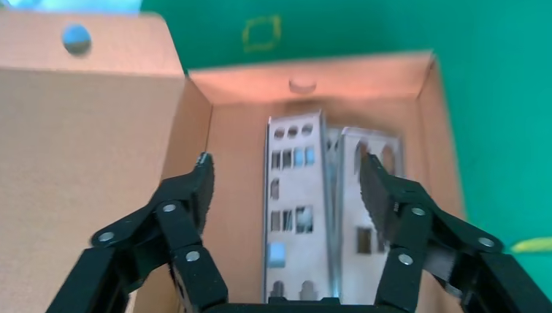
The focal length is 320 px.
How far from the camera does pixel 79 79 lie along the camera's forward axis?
10.02 inches

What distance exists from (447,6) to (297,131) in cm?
17.3

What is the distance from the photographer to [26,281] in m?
0.201

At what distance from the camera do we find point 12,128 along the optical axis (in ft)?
0.792

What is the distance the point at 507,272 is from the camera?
9.0 cm

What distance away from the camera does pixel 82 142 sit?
0.236 m

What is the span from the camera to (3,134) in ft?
0.787

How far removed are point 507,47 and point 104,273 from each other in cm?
30.3

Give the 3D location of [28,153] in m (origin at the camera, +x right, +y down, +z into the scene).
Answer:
(-0.186, -0.002, 0.234)

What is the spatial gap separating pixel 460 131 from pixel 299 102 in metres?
0.124

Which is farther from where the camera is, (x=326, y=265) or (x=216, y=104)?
(x=216, y=104)

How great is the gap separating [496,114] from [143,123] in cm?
26.1

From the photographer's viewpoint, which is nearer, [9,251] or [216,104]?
[9,251]

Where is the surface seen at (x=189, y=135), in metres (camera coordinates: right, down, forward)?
(-0.070, -0.017, 0.255)

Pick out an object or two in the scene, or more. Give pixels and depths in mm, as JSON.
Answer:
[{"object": "box floor", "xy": [236, 195], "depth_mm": 251}, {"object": "plates", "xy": [295, 195], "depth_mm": 229}]

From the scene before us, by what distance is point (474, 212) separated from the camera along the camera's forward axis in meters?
0.210

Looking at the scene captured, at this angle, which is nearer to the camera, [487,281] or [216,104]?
[487,281]

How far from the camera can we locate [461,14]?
0.875ft
